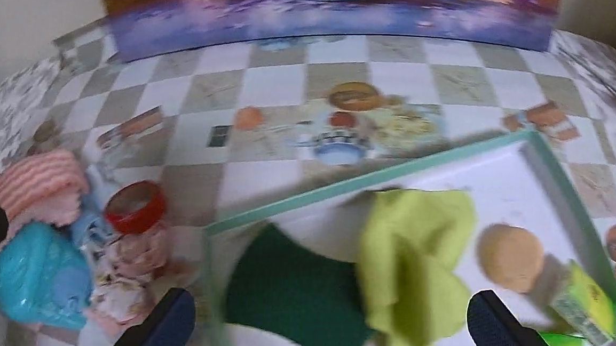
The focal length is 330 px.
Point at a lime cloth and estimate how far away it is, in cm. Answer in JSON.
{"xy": [408, 267], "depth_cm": 19.0}
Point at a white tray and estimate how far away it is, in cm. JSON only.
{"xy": [552, 166], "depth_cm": 23.6}
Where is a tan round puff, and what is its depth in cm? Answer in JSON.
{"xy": [510, 256], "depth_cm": 20.9}
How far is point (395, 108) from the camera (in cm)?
29.7
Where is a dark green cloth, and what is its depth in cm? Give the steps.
Pixel: (293, 294)
Edge pixels: (285, 338), (325, 256)
Span in the image = sqrt((325 - 285)^2 + (338 - 256)^2) = 91 px
Real span ≈ 5.7 cm
Depth = focal length * real span / span in the image = 330 * 5.7 / 91 = 20.7 cm
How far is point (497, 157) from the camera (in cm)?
26.5
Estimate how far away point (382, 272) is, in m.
0.186
